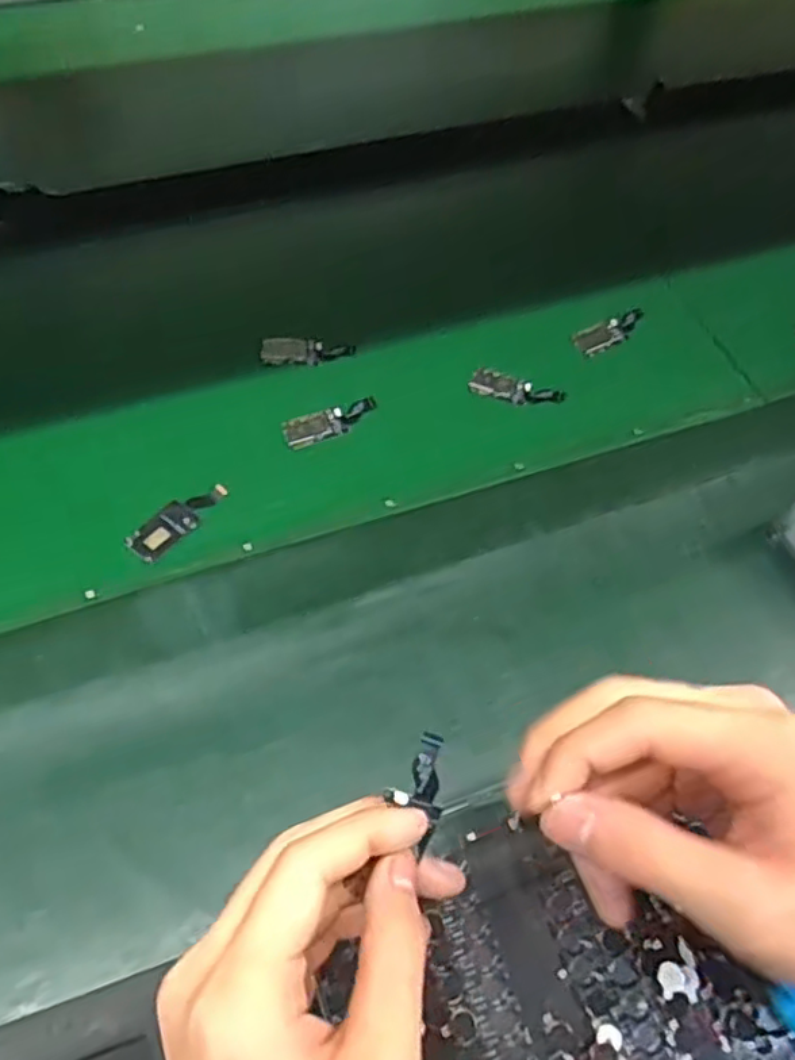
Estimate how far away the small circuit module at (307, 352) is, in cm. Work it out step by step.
Opposite edges: (259, 352), (355, 352)
True size ≈ 6.2 cm
Size in the image = 355 - 259 = 96 px
Focal length ≈ 790 px
Depth = focal length × true size / size in the image = 790 × 6.2 / 96 = 51.0 cm
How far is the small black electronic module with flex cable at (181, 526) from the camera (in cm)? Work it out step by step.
Opposite edges: (133, 553), (224, 485)
True size ≈ 6.3 cm
Size in the image = √((224 - 133)² + (553 - 485)²) = 114 px
Depth = focal length × true size / size in the image = 790 × 6.3 / 114 = 43.7 cm
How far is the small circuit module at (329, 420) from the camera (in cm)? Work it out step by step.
Opposite edges: (283, 438), (376, 407)
True size ≈ 6.0 cm
Size in the image = √((376 - 283)² + (438 - 407)²) = 98 px
Depth = focal length × true size / size in the image = 790 × 6.0 / 98 = 48.4 cm
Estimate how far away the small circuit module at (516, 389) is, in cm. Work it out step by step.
Opposite edges: (469, 378), (560, 403)
True size ≈ 6.0 cm
Size in the image = √((560 - 469)² + (403 - 378)²) = 94 px
Depth = focal length × true size / size in the image = 790 × 6.0 / 94 = 50.4 cm
